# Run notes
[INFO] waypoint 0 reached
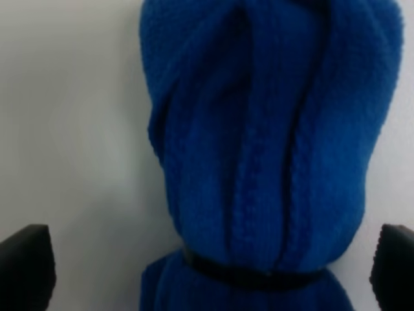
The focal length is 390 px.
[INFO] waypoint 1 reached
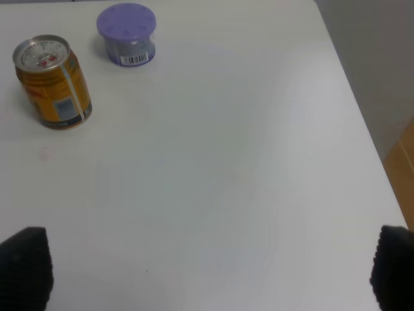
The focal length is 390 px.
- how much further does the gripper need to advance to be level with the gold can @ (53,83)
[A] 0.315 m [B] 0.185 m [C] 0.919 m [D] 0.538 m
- [A]
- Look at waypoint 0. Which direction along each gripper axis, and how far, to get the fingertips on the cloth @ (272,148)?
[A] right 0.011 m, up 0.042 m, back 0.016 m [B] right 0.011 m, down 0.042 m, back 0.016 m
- [A]
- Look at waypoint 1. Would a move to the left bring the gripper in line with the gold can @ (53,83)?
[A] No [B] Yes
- [B]
